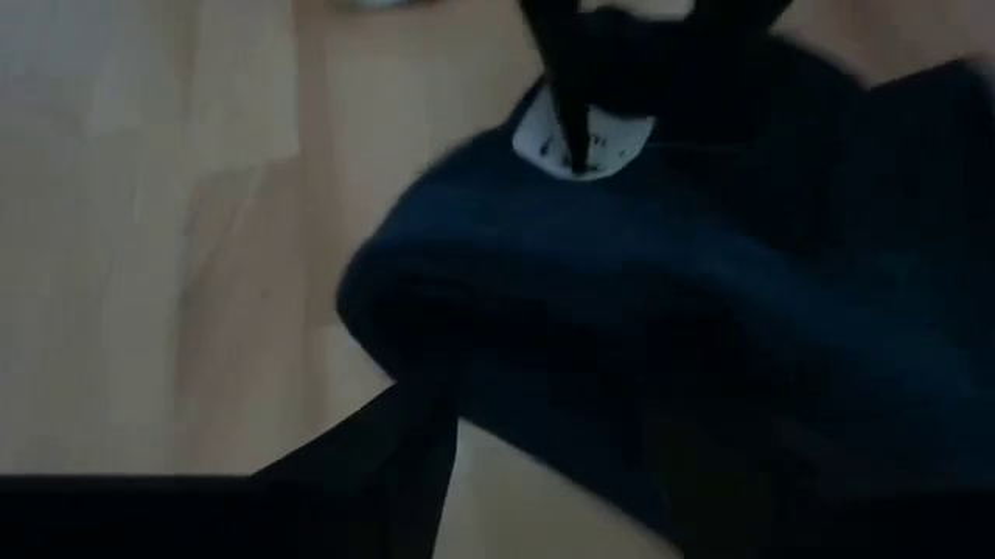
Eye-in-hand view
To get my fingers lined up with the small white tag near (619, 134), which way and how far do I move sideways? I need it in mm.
right by 33 mm
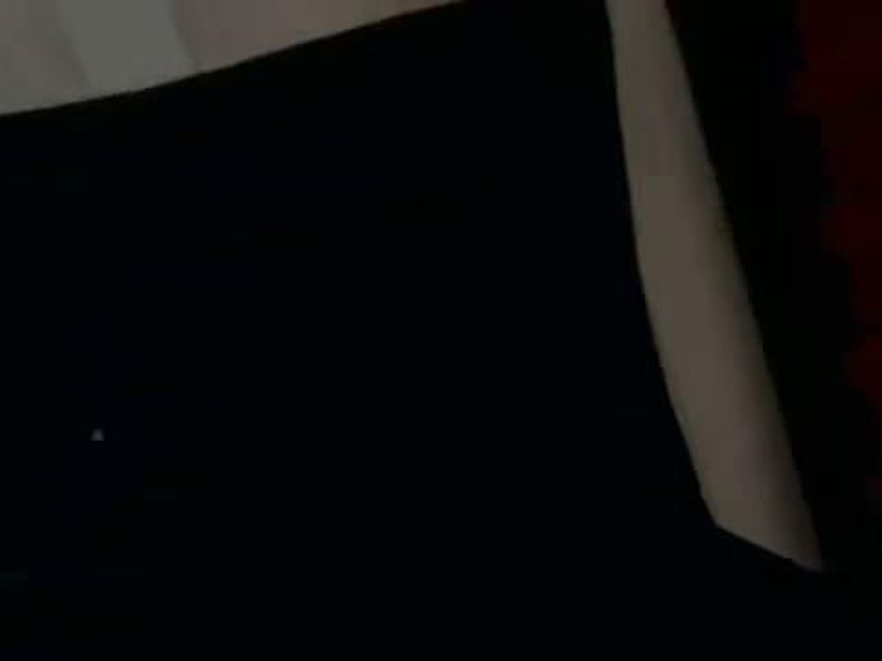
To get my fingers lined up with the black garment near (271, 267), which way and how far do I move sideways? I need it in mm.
left by 30 mm
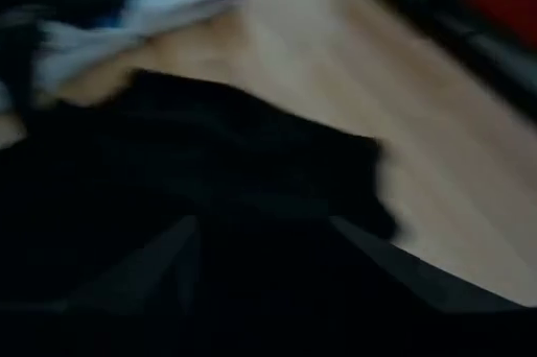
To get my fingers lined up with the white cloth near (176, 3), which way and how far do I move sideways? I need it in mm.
left by 61 mm
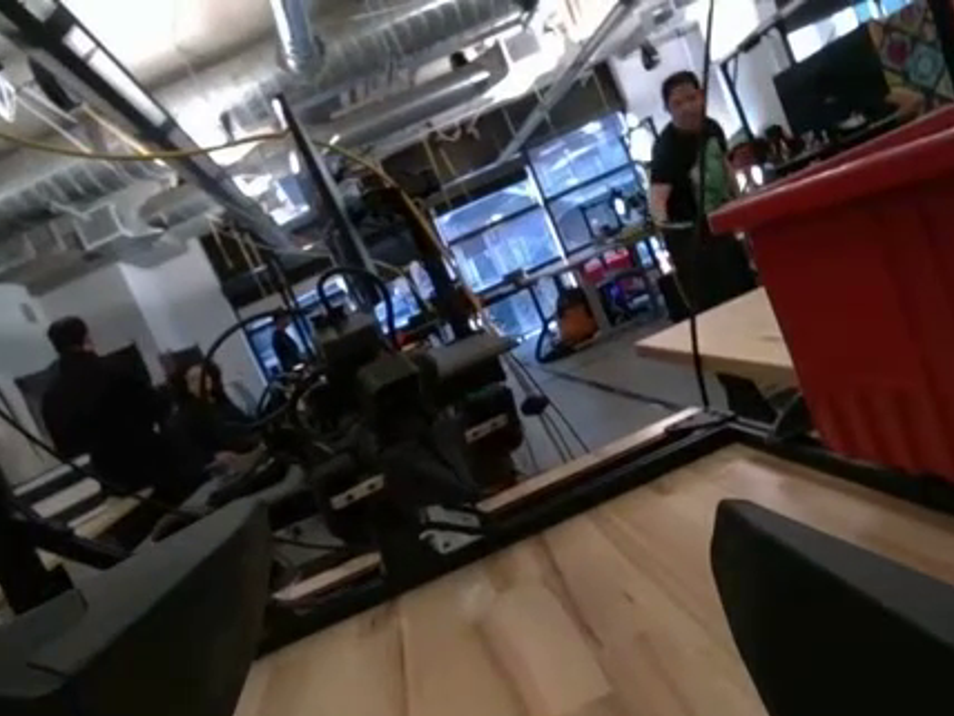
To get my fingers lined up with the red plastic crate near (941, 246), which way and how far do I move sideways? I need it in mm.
right by 248 mm
